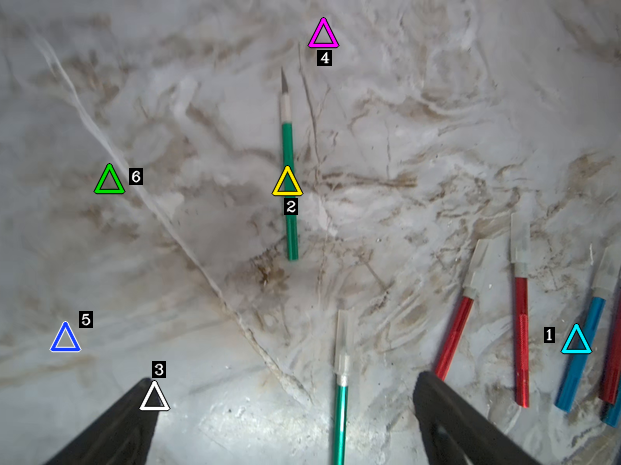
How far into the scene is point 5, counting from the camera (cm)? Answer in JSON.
{"answer_cm": 14.4}
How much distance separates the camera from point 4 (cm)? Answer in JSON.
{"answer_cm": 21.5}
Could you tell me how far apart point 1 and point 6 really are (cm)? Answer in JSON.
{"answer_cm": 38.7}
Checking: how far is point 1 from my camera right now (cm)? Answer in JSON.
{"answer_cm": 24.8}
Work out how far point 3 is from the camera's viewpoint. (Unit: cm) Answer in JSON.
{"answer_cm": 8.5}
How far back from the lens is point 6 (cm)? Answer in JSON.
{"answer_cm": 16.1}
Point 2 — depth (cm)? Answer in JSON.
{"answer_cm": 18.8}
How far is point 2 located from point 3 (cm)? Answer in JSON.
{"answer_cm": 14.1}
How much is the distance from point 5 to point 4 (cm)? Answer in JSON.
{"answer_cm": 27.2}
